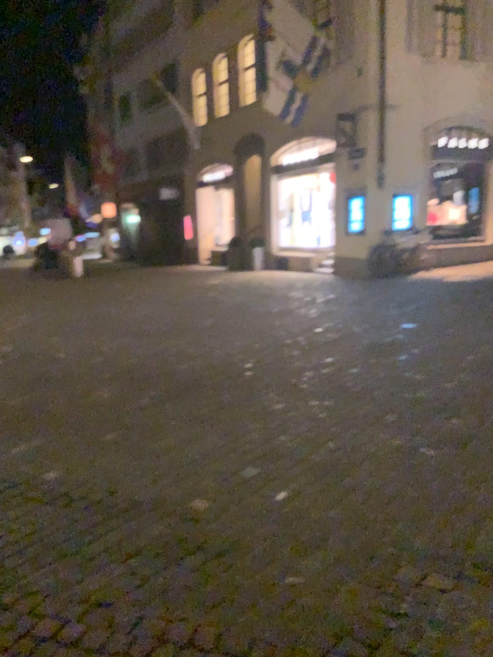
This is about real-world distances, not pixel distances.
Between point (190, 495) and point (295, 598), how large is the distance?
1015mm

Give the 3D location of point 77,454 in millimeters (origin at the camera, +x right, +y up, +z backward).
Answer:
(-1130, -893, -3725)

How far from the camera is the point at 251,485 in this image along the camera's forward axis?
319 centimetres

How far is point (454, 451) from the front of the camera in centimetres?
352

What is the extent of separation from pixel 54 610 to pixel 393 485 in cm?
185

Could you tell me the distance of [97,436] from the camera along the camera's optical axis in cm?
400

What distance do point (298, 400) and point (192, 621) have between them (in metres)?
2.54

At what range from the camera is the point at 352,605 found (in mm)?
2189

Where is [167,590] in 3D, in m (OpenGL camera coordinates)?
(-0.33, -1.12, -2.32)

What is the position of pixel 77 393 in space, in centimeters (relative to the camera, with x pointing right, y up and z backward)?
(-151, -64, -498)

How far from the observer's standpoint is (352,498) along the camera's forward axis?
9.85 ft

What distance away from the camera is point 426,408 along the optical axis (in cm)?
428

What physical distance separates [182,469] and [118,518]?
60 centimetres

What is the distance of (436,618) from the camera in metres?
2.10

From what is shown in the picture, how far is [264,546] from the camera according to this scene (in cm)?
259

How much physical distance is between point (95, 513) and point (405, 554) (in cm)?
159

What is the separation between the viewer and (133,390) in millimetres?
4984
